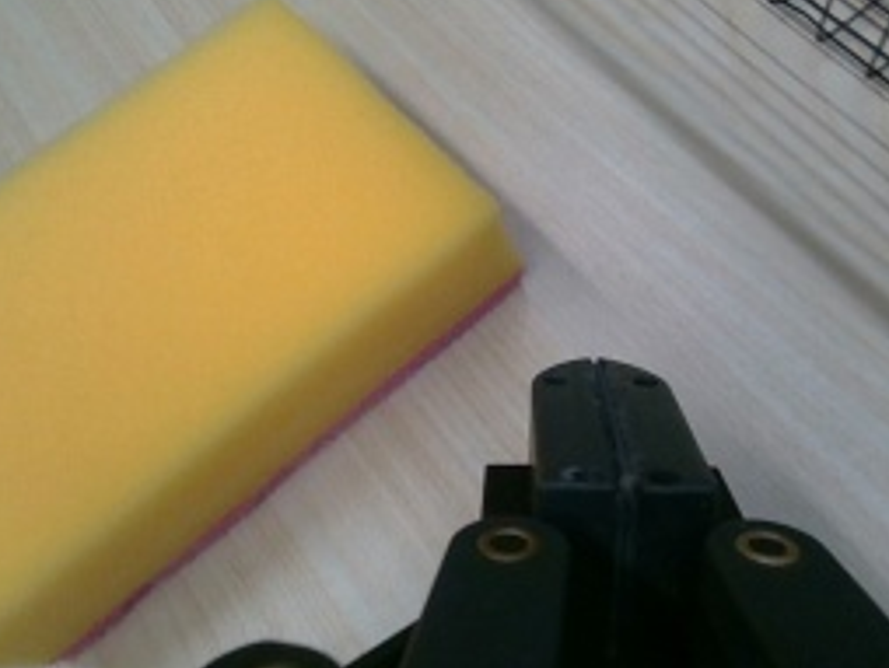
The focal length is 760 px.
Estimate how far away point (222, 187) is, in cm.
13.1
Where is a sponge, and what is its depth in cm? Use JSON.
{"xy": [145, 320], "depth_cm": 12.4}
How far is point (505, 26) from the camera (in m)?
0.174
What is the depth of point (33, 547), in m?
0.113
